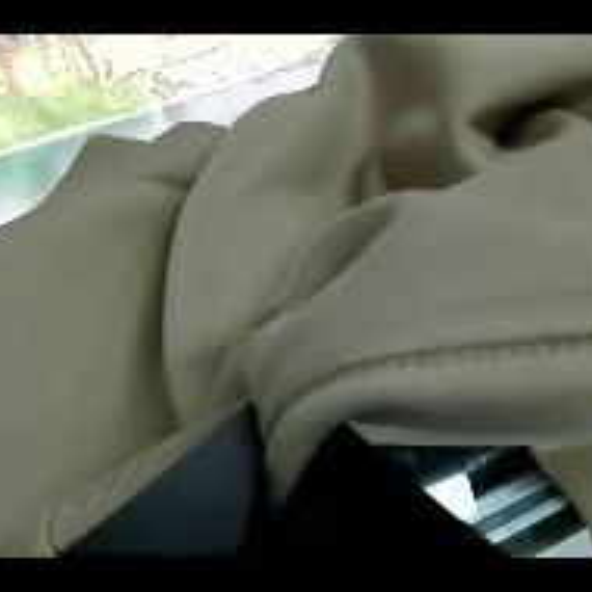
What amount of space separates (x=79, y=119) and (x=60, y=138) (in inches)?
0.45

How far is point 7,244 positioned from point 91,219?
34 mm

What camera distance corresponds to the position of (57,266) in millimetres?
293

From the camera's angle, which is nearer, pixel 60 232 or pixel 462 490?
pixel 60 232

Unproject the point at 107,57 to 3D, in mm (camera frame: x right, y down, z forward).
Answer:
(-82, -104, 323)

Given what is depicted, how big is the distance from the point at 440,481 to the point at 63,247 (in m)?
0.240

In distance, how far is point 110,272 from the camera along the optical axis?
0.978 ft

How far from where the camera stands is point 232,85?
0.343 metres

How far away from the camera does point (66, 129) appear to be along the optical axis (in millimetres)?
318

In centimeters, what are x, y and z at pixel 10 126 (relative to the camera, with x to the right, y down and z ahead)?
(-11.9, -7.1, 31.0)

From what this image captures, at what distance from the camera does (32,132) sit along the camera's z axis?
1.027 feet

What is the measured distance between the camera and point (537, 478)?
0.433 m

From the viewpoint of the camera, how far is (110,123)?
0.324 metres

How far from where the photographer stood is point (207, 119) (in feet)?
1.118

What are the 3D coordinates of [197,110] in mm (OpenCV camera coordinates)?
(-44, -84, 338)

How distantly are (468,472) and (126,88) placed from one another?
0.270 m

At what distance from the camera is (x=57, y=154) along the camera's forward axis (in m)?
0.317

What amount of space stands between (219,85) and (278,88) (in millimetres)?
29

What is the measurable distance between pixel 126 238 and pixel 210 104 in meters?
0.081
